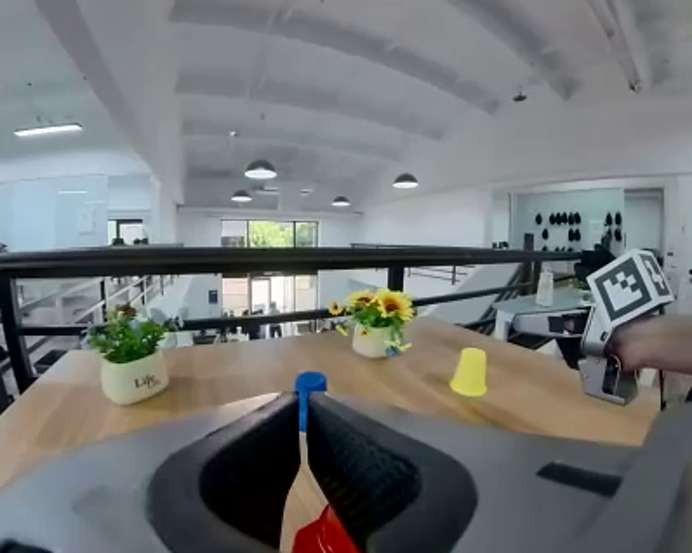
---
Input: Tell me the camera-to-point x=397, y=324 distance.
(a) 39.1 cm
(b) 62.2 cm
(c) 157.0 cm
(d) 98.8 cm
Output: b
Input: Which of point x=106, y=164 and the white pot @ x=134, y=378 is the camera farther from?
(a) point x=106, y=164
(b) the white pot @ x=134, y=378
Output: a
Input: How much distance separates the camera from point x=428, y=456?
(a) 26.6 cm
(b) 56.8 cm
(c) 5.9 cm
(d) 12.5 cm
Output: c
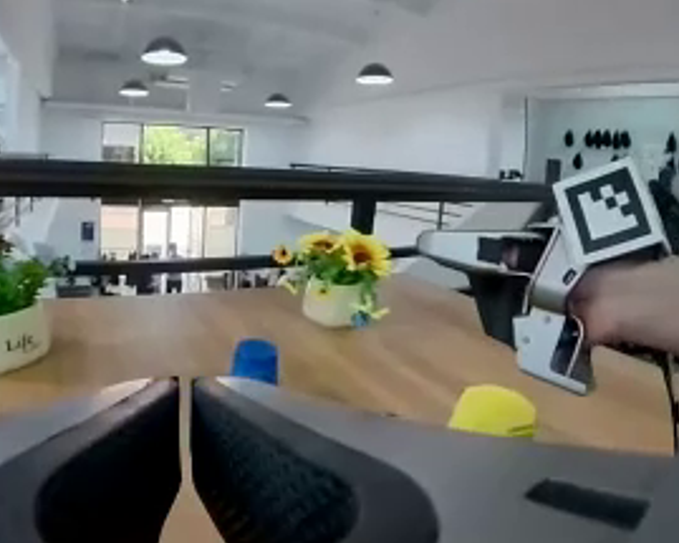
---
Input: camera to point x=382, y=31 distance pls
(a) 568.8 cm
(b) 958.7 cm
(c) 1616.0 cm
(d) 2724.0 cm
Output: a
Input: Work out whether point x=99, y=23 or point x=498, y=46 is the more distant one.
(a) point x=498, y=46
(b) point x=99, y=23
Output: a
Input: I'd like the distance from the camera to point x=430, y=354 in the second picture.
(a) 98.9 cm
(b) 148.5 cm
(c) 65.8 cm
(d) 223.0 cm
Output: c
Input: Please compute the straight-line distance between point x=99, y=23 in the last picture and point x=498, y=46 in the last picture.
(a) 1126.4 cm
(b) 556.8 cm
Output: b
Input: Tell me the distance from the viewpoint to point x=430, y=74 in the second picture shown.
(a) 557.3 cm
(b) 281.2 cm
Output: a
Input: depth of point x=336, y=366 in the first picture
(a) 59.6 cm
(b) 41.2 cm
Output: a
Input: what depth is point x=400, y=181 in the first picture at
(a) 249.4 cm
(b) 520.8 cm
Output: b
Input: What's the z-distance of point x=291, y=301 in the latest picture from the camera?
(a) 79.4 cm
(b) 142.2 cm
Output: a
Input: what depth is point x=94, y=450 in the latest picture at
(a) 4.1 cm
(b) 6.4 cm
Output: b
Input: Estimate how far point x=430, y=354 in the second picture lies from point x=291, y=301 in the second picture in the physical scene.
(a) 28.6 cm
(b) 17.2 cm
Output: a
